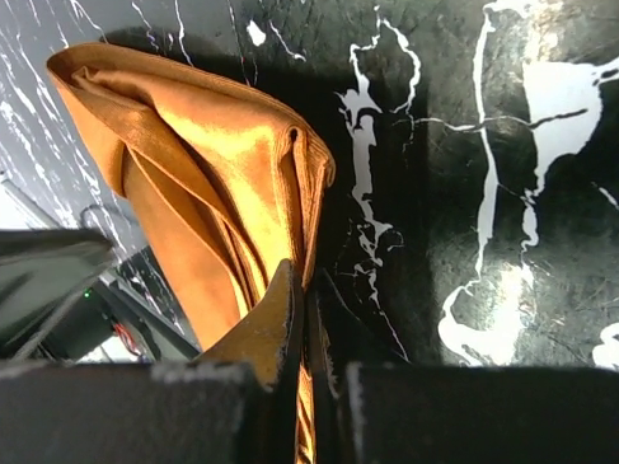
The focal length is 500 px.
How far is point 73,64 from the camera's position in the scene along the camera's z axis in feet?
0.64

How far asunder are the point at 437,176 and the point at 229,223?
3.55 inches

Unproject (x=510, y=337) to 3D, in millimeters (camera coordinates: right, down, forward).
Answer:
(51, 27, 127)

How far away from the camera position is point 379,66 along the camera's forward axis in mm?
108

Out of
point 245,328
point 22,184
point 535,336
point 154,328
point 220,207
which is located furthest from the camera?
point 22,184

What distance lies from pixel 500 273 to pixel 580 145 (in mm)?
40

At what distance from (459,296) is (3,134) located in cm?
50.6

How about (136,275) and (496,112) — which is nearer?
(496,112)

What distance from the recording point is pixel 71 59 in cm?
19.4

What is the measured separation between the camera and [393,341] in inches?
3.43

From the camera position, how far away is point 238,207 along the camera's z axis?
0.18 meters

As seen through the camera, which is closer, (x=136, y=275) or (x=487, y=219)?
(x=487, y=219)

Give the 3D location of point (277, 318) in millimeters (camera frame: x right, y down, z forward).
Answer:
(-6, 17, 100)

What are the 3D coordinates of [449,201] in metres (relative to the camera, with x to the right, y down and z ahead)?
(0.033, -0.007, 0.116)

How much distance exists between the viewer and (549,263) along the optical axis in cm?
10.5

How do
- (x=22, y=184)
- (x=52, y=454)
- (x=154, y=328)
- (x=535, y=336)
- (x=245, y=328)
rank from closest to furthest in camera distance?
(x=52, y=454) → (x=245, y=328) → (x=535, y=336) → (x=154, y=328) → (x=22, y=184)

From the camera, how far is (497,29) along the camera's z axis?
0.09 m

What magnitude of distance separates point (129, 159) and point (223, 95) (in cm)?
8.3

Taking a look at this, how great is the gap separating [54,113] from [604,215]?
321 mm

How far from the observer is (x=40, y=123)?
0.35 meters

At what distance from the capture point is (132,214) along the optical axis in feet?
1.02

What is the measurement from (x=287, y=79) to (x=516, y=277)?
76 millimetres

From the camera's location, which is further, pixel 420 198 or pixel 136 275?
pixel 136 275
